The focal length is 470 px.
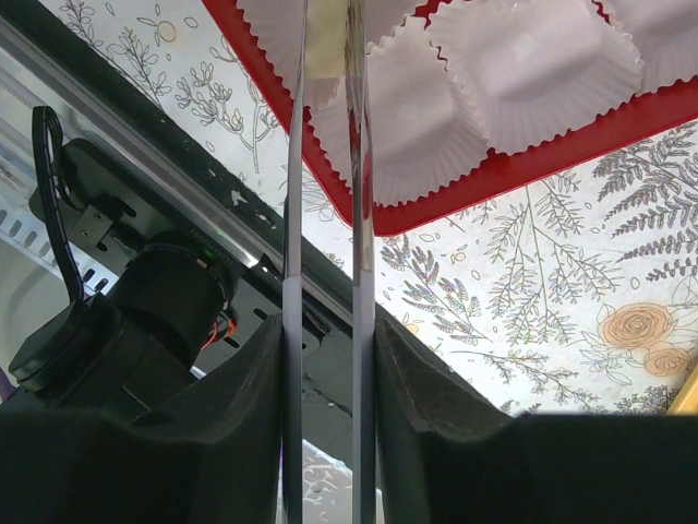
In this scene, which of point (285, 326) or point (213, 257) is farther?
point (213, 257)

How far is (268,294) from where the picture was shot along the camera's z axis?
1.016 ft

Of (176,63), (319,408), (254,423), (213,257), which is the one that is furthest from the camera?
(319,408)

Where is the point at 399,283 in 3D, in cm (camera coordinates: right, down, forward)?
(3.2, 1.3, 29.5)

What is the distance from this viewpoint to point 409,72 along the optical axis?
0.700ft

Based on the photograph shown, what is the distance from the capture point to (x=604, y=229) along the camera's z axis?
0.25m

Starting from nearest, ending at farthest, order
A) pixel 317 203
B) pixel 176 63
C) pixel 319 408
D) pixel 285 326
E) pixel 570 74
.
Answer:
1. pixel 285 326
2. pixel 570 74
3. pixel 176 63
4. pixel 317 203
5. pixel 319 408

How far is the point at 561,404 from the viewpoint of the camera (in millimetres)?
342

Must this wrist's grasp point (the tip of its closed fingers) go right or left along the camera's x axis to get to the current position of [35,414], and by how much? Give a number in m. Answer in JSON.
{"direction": "left", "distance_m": 0.018}

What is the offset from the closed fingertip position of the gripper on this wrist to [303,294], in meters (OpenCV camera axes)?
(-0.025, 0.001, 0.163)

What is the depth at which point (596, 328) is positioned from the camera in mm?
295

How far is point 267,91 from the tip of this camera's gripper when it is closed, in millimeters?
97

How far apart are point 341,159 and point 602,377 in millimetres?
241

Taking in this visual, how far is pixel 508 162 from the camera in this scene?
0.660ft

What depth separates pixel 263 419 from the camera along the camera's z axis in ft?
0.31

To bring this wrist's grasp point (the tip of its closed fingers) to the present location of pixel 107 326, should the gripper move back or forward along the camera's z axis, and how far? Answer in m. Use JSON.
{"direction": "forward", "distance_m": 0.058}

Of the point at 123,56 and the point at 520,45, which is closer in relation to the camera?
the point at 520,45

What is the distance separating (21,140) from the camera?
0.27 m

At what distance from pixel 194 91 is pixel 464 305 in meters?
0.20

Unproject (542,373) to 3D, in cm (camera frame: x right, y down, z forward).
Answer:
(13.4, 7.8, 32.5)

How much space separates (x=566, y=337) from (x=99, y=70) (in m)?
0.31

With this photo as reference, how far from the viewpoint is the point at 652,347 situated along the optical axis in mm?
299

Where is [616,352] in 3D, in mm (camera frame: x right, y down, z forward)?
(173, 58, 304)

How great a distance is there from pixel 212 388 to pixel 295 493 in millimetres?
43

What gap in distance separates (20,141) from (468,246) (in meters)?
0.27

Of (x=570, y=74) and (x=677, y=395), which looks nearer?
(x=570, y=74)

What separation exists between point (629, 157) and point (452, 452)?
9.08 inches
